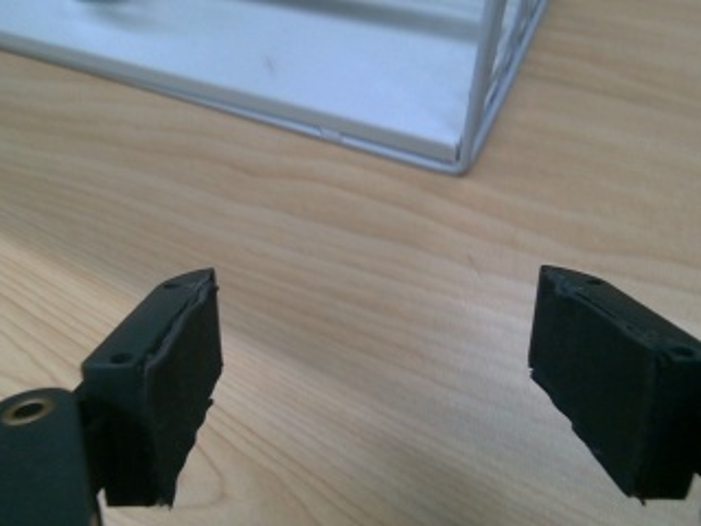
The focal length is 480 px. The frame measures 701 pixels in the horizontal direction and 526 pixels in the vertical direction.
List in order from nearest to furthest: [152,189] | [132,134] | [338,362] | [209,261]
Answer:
1. [338,362]
2. [209,261]
3. [152,189]
4. [132,134]

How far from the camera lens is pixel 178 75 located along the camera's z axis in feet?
0.727

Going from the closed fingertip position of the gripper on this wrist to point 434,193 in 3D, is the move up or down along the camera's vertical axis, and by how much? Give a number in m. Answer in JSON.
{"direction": "up", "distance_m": 0.034}

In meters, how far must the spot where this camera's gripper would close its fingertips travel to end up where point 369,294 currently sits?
0.056

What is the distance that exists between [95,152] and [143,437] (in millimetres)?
192

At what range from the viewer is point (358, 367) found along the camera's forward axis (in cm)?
15.3

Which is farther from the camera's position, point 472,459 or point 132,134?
point 132,134

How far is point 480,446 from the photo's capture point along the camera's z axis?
5.43 inches

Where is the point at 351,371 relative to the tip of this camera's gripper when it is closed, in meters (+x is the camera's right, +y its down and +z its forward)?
(-0.005, 0.028, 0.040)

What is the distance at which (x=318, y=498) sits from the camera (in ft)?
0.432

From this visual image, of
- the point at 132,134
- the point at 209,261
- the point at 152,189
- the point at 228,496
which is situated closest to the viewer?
the point at 228,496

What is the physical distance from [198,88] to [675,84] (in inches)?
8.73

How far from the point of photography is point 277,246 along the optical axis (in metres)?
0.182

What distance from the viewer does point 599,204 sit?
185 millimetres

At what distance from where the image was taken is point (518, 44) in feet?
0.753

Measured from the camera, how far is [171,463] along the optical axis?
0.071 metres

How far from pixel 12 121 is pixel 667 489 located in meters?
0.292

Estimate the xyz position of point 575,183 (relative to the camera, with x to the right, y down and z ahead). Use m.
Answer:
(0.089, -0.032, 0.192)

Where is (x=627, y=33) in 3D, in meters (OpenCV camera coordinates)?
(0.141, -0.117, 0.246)

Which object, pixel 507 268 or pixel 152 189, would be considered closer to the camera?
pixel 507 268

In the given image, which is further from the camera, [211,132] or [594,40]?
[594,40]

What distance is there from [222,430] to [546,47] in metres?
0.234

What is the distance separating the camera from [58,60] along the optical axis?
0.834 ft

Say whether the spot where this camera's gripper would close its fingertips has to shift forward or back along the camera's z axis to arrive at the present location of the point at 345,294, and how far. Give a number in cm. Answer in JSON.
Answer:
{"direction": "forward", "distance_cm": 5.6}

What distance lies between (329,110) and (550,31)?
0.444ft

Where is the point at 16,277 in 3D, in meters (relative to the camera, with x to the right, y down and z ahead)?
(-0.129, 0.006, 0.179)

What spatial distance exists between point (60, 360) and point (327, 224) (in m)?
0.105
